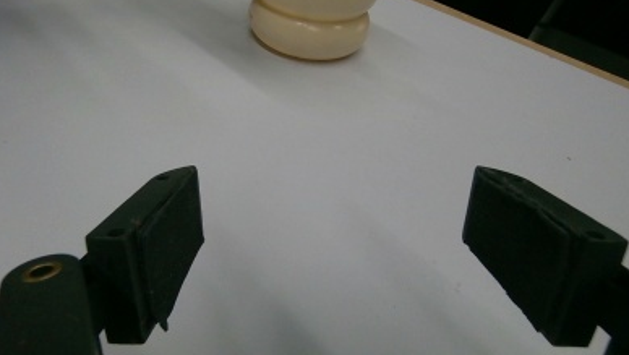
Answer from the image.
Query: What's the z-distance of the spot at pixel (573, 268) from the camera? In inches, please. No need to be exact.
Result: 3 inches
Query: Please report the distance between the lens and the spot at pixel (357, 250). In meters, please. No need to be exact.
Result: 0.17 meters
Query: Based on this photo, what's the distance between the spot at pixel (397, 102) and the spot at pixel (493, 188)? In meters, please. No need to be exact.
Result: 0.18 meters
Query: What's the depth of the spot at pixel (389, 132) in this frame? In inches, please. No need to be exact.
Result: 9 inches
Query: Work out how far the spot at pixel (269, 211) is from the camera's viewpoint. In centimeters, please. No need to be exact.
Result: 17 centimeters
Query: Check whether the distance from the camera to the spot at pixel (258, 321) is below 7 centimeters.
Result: no
